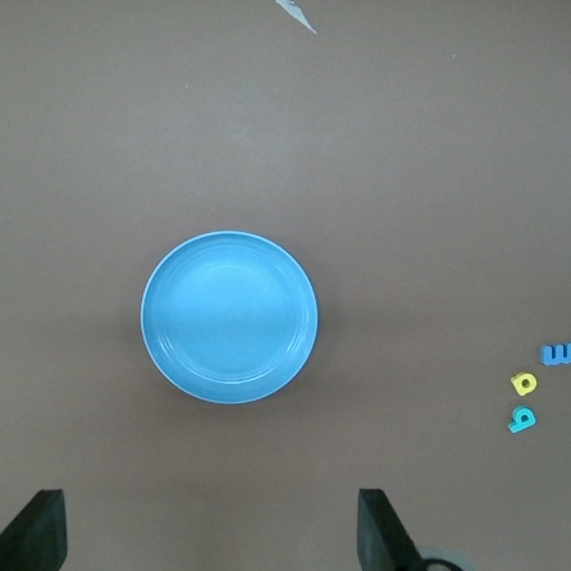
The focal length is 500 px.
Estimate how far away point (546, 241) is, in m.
0.561
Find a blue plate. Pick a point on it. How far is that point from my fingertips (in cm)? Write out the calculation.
Where the fingertips would meet: pixel (213, 500), depth ≈ 16.4 cm
Blue plate: pixel (228, 319), depth ≈ 57.3 cm
Forward = object depth - fingertip depth = 57.3 - 16.4 = 40.9 cm
Right of the fingertips ≈ -0.8 cm
Down from the fingertips ≈ -5.5 cm
Straight-line distance = sqrt(forward^2 + right^2 + down^2) = sqrt(40.9^2 + (-0.8)^2 + (-5.5)^2) = 41.3 cm
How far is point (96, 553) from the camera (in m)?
0.634
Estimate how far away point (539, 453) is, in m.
0.610
